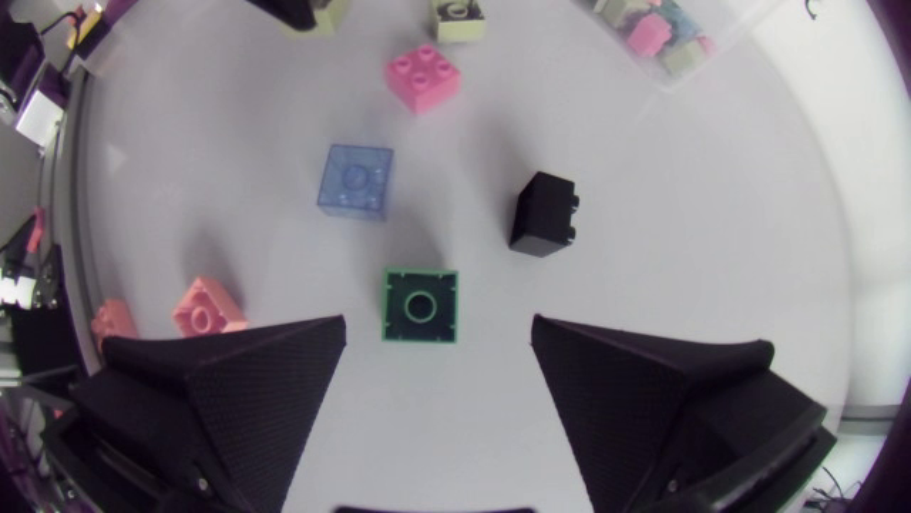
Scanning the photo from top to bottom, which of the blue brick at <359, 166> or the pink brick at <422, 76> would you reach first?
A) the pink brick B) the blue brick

A)

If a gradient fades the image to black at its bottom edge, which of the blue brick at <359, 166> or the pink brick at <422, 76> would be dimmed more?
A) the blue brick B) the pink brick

A)

